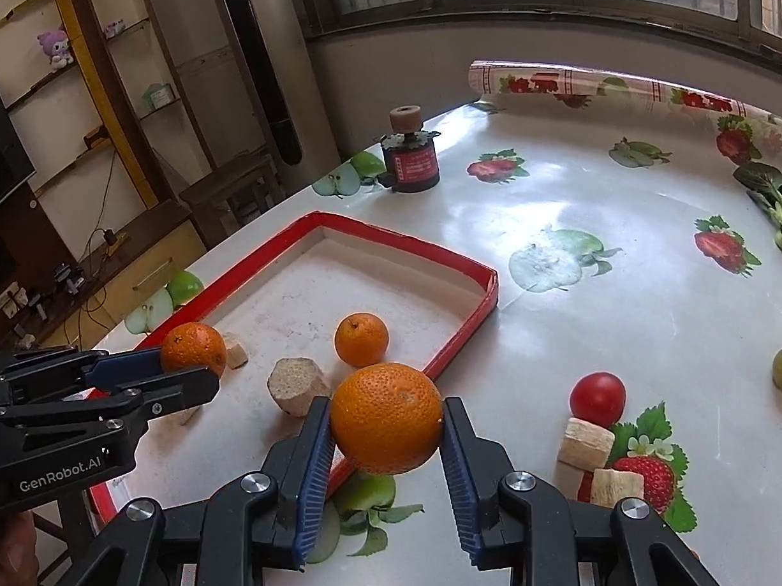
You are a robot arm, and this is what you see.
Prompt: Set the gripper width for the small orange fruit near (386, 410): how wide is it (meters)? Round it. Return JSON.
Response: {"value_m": 0.03}

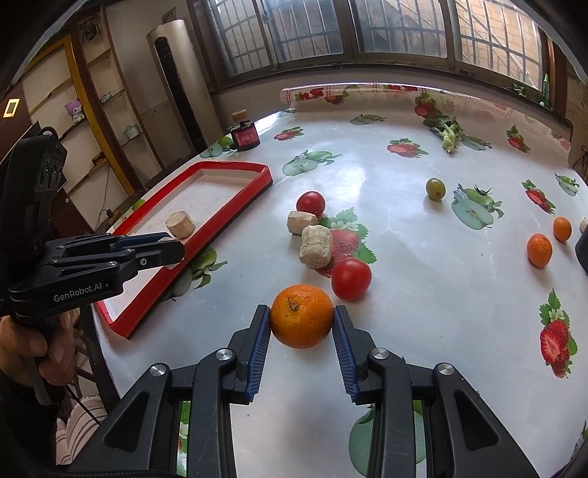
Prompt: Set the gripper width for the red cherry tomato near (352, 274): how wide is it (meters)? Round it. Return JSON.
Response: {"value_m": 0.03}

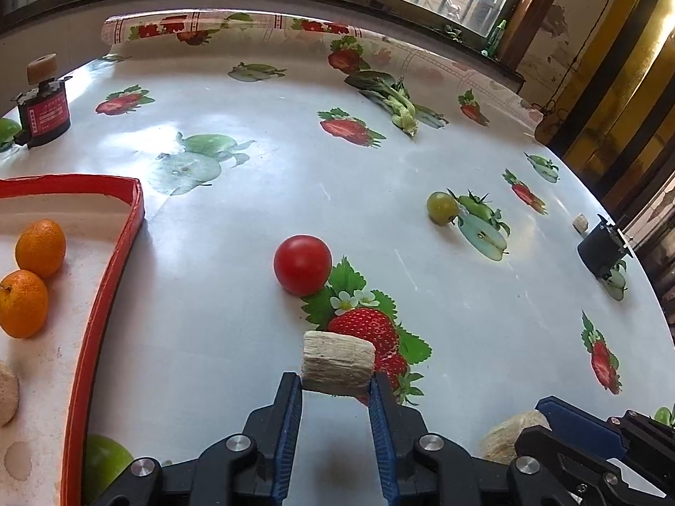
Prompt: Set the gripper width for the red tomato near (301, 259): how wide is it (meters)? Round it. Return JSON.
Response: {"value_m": 0.03}

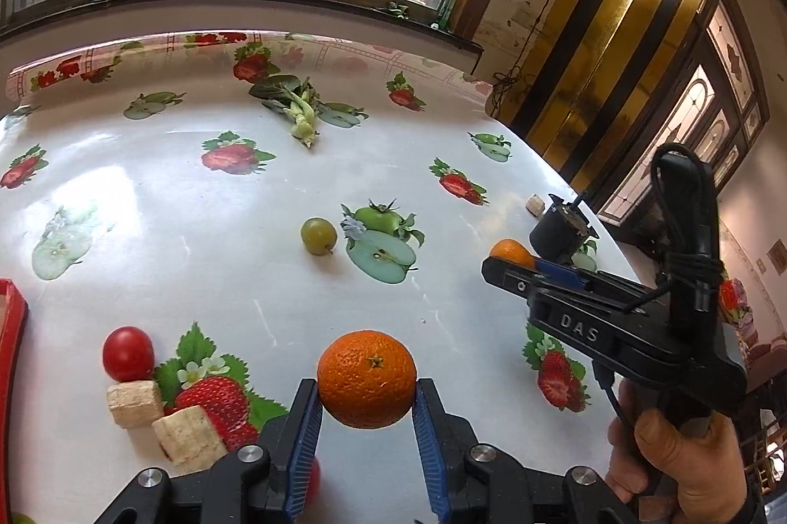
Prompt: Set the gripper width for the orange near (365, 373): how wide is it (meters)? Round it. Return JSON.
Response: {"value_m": 0.03}

